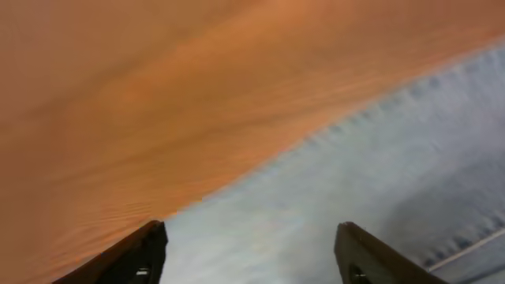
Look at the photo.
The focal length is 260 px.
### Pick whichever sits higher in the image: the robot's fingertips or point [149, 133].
Point [149, 133].

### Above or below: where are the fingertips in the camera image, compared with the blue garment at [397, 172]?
Below.

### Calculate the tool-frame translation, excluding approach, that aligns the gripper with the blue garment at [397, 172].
4.9 inches to the right, 1.7 inches down.

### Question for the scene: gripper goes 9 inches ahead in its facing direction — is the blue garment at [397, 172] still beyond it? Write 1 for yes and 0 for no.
0

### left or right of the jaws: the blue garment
Right.

